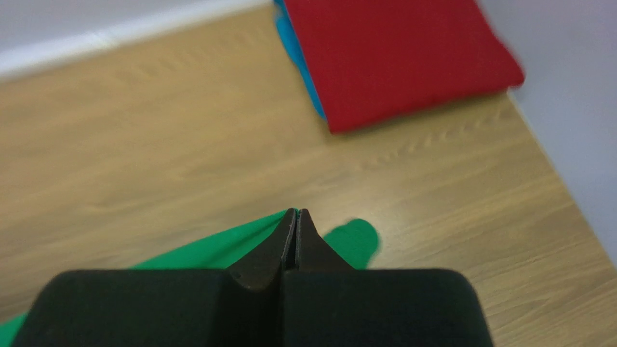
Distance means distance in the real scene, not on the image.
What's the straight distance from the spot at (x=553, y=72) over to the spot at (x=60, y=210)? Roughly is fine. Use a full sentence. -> From the spot at (x=553, y=72) to the spot at (x=60, y=210) it is 25 in.
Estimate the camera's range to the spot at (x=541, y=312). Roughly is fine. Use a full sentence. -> The z-distance from the camera to the spot at (x=541, y=312) is 13 in.
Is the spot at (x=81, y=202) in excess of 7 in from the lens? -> Yes
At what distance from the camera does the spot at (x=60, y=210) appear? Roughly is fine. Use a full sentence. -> The depth of the spot at (x=60, y=210) is 15 in.
